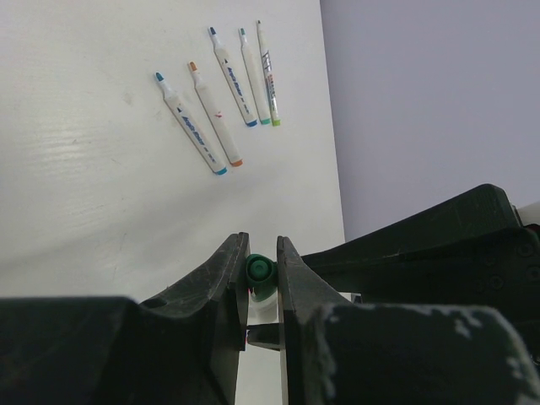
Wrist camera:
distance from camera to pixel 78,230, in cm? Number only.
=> 20.5
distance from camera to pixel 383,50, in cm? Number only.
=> 65.9
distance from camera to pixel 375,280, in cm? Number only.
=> 15.9
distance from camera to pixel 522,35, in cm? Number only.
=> 55.7
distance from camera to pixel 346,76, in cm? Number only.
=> 70.5
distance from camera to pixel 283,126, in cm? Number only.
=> 47.5
